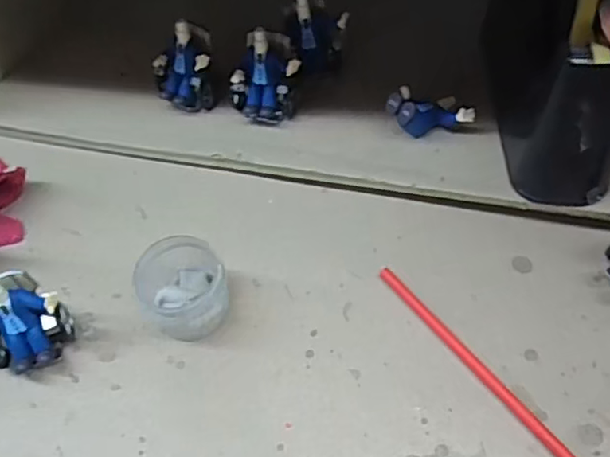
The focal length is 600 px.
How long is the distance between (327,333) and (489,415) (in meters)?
0.106

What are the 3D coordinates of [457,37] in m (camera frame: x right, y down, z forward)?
(0.125, -0.157, 0.493)

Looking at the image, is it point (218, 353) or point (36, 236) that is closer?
point (218, 353)

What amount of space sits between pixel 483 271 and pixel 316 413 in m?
0.144

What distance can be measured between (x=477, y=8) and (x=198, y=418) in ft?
1.239

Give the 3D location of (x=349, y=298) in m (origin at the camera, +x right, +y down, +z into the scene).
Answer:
(0.029, 0.045, 0.392)

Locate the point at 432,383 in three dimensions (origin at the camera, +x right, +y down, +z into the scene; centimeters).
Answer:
(7.6, 9.2, 35.7)

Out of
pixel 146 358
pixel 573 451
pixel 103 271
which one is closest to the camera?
pixel 573 451

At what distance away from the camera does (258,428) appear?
35.0cm

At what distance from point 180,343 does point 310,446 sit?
0.105 meters

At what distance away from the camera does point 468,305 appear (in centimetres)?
38.3

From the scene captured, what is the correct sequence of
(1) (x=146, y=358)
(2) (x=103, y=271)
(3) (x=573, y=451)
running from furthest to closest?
(2) (x=103, y=271) → (1) (x=146, y=358) → (3) (x=573, y=451)

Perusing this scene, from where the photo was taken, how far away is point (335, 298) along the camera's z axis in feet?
1.290

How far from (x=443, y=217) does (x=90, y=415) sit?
10.31 inches

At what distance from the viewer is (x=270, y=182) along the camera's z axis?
0.444 meters

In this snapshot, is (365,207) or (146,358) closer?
(146,358)

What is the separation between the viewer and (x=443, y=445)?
33.6 centimetres

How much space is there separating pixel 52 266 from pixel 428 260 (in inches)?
10.28

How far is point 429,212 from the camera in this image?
42.2 cm

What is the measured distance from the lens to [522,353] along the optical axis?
363 millimetres

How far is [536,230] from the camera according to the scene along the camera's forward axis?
40.7cm

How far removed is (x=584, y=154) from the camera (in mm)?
363

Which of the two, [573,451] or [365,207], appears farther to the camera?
[365,207]
